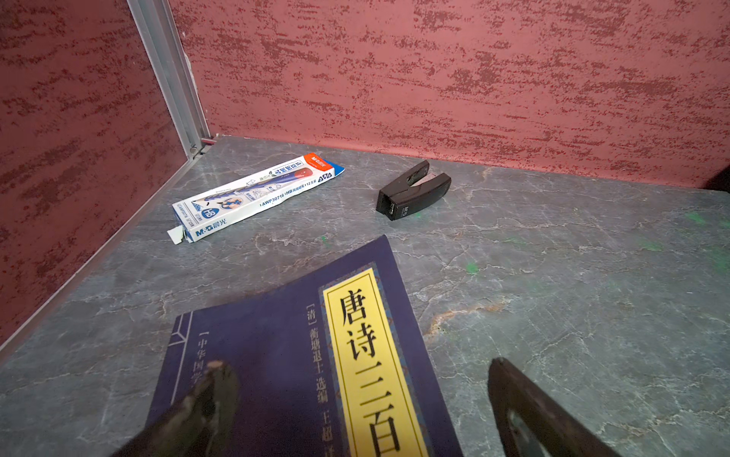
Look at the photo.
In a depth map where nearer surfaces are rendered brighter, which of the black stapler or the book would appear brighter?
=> The book
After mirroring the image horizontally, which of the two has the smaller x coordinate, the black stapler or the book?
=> The black stapler
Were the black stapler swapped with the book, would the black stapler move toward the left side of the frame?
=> Yes
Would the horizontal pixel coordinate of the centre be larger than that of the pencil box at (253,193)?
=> Yes
